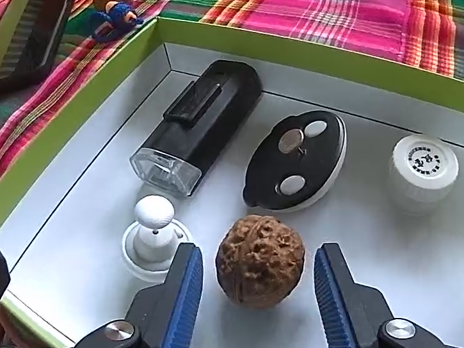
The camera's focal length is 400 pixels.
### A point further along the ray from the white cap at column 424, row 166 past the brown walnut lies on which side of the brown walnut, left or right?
left

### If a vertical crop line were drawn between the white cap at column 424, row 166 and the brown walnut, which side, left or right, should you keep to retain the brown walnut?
left

